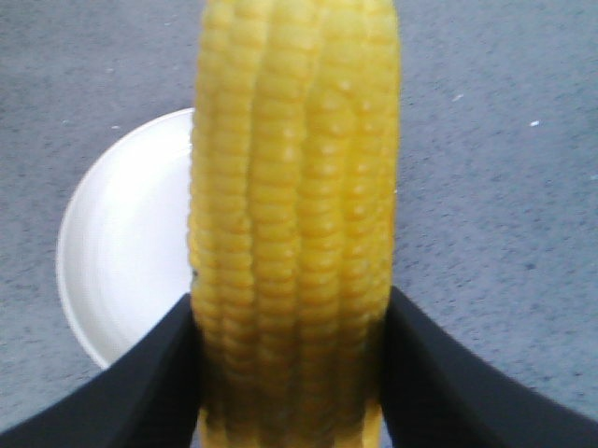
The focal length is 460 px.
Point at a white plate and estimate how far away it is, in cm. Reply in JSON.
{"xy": [123, 271], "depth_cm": 31.1}
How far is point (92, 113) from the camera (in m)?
0.37
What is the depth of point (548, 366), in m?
0.29
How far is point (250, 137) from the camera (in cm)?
8.8
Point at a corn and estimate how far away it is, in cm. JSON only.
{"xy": [295, 135], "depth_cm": 8.7}
